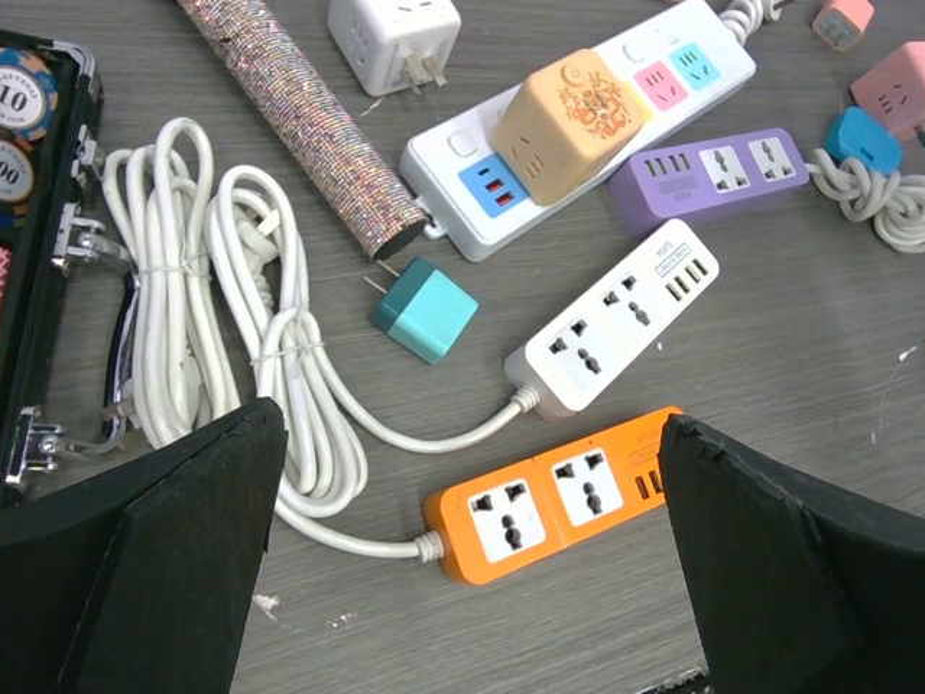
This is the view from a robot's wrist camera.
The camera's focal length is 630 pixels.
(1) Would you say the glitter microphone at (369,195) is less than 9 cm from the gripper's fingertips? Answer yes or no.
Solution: no
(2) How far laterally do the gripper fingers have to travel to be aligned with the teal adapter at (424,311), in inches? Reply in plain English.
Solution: Seen from the wrist camera, the teal adapter at (424,311) is offset from the fingertips by 1.1 in left.
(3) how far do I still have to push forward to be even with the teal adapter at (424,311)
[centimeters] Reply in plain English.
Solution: Depth-wise, along the approach, the teal adapter at (424,311) lies in front of the fingers by 14.8 cm.
